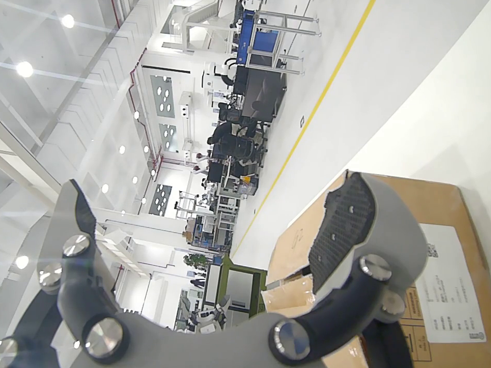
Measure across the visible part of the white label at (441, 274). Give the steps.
Actual span ~ 12.7 cm
Edge pixels: (430, 224), (458, 342)
Span in pixels = sqrt((458 - 430)**2 + (342 - 224)**2) = 121 px
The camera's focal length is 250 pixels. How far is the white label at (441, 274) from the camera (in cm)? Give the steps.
Distance from the camera = focal length * actual span / span in pixels = 250 * 12.7 / 121 = 26.2 cm
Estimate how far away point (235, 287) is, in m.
2.159
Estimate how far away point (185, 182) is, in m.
6.435
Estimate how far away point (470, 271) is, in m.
0.260
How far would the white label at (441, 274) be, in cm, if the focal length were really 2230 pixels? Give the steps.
Distance from the camera = focal length * actual span / span in pixels = 2230 * 12.7 / 121 = 234.1 cm
